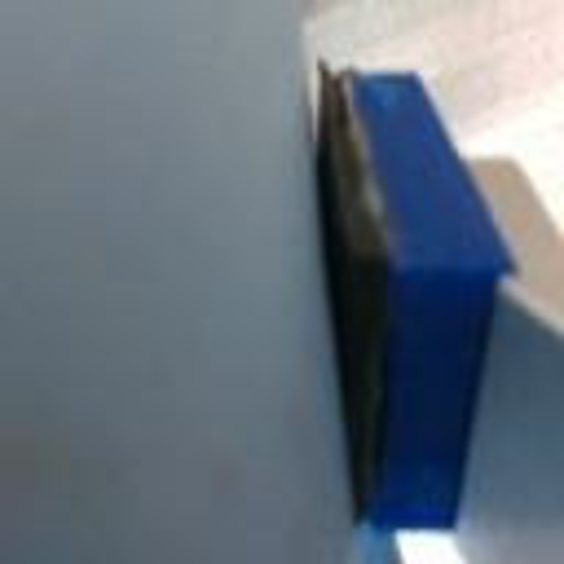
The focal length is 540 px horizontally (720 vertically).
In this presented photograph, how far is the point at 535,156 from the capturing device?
14.0 cm

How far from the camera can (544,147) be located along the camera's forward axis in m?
0.140
